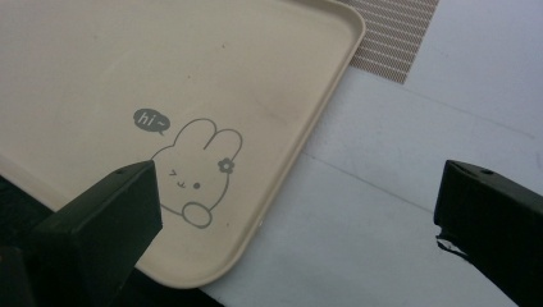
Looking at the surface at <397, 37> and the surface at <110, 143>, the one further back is the surface at <397, 37>.
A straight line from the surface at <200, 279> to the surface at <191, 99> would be 0.134 metres long.
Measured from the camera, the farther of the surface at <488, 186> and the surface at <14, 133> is the surface at <14, 133>.
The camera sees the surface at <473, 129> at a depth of 0.206 metres.
